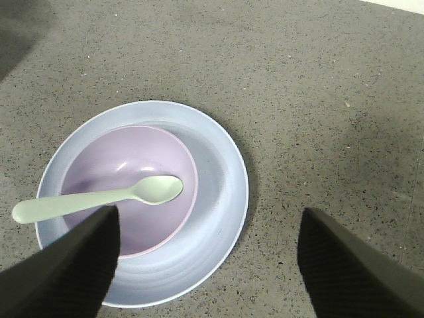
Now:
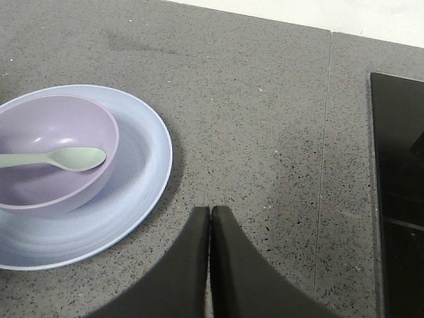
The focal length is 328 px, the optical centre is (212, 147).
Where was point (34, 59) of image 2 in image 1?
[110, 56]
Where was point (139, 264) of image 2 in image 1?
[213, 301]
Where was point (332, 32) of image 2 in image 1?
out of view
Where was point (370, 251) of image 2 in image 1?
out of view
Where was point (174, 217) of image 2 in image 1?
[247, 255]
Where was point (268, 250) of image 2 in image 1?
hidden
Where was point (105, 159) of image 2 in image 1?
[182, 189]
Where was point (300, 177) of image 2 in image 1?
[383, 221]
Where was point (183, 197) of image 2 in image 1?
[256, 233]
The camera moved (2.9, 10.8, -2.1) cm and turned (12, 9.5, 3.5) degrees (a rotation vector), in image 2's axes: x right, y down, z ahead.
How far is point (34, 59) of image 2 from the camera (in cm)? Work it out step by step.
Same point in image 1: (110, 56)
Lens distortion: small
Corrected for the turn = (110, 56) rotated by (-12, -9.5, -3.5) degrees = (48, 132)
Parallax in y = 132 - 59 = 73 px
Pixels from centre = 132 - 147 = -15 px
Depth = (focal length * move down - pixels from centre * move ahead) / parallax = (328 * 10.8 - (-15) * (-2.1)) / 73 = (3542.4 - 31.5) / 73 = 3510.9 / 73 = 48.1 cm
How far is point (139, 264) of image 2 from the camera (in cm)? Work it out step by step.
Same point in image 1: (213, 301)
Lens distortion: small
Corrected for the turn = (213, 301) rotated by (-12, -9.5, -3.5) degrees = (168, 400)
Parallax in y = 400 - 264 = 136 px
Pixels from centre = 400 - 147 = 253 px
Depth = (focal length * move down - pixels from centre * move ahead) / parallax = (328 * 10.8 - 253 * (-2.1)) / 136 = (3542.4 - (-531.3)) / 136 = 4073.7 / 136 = 30.0 cm
